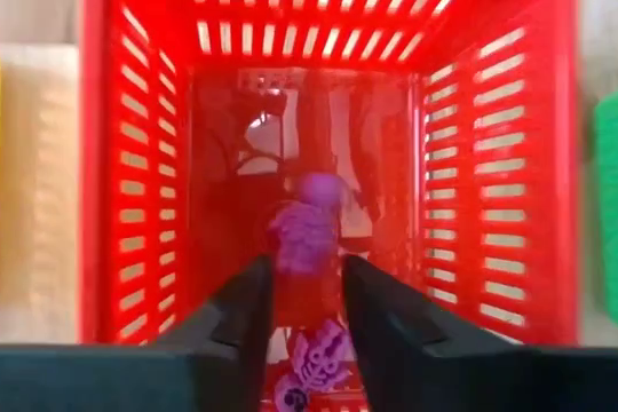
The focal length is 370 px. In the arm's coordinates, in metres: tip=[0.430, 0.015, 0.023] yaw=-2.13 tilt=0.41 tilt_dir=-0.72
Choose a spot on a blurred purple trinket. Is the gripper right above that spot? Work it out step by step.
Blurred purple trinket: at (304, 230)
Where the gripper would land: (301, 265)
Gap right in the image ≈ 0.001 m
Gap up in the image ≈ 0.013 m
Image right, in the arm's axes = (cos(yaw), sin(yaw)) = (cos(-2.13), sin(-2.13)) = (-0.531, -0.848)
Image up, in the arm's axes = (-sin(yaw), cos(yaw)) = (0.848, -0.531)
Move = gap right * image right + gap up * image up = 0.001 * (-0.531, -0.848) + 0.013 * (0.848, -0.531) = (0.010, -0.008) m
Goal = tip + move = (0.430, 0.015) + (0.010, -0.008) = (0.440, 0.007) m
Distance to move = sqrt(0.010^2 + (-0.008)^2) = 0.013 m
Lined up (within 0.02 m)? 0.013 < 0.02, so yes
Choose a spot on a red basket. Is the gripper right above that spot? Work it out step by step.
Red basket: at (482, 172)
Where the gripper would land: (301, 265)
Gap right in the image ≈ 0.053 m
Gap up in the image ≈ 0.031 m
Image right, in the arm's axes = (cos(yaw), sin(yaw)) = (cos(-2.13), sin(-2.13)) = (-0.531, -0.848)
Image up, in the arm's axes = (-sin(yaw), cos(yaw)) = (0.848, -0.531)
Move = gap right * image right + gap up * image up = 0.053 * (-0.531, -0.848) + 0.031 * (0.848, -0.531) = (-0.002, -0.061) m
Goal = tip + move = (0.430, 0.015) + (-0.002, -0.061) = (0.428, -0.046) m
Distance to move = sqrt((-0.002)^2 + (-0.061)^2) = 0.061 m
Lined up (within 0.02 m)? 0.061 >= 0.02, so no
